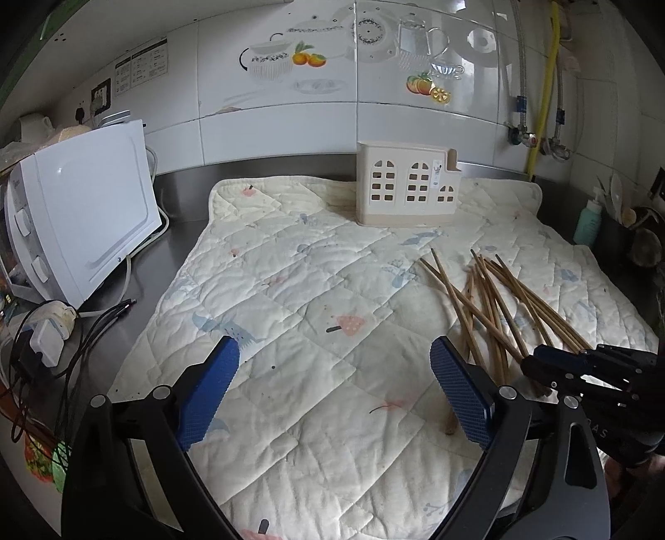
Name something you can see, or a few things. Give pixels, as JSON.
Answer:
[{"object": "plug", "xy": [50, 332]}, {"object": "teal bottle", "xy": [588, 219]}, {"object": "white microwave", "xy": [83, 215]}]

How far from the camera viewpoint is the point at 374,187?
40.5cm

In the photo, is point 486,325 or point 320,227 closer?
point 486,325

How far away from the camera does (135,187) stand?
35.5 centimetres

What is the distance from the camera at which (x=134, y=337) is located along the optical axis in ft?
0.751

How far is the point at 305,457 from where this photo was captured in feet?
0.449

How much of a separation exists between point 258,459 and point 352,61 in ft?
1.937

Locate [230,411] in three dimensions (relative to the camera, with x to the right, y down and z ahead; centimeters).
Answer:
(-8.0, 10.9, 16.2)

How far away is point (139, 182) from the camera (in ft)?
1.194

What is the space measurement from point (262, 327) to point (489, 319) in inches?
9.39

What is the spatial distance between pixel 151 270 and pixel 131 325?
137 mm

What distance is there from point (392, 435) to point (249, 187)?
1.568 feet

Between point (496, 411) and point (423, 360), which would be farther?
point (423, 360)

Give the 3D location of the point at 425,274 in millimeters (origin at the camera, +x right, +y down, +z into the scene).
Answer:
(116, 7, 315)

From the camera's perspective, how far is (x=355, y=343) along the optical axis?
225 millimetres

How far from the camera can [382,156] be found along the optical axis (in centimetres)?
37.4

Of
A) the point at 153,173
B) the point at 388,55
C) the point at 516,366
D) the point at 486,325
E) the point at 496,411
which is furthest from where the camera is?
the point at 153,173

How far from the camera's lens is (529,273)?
31.3 cm
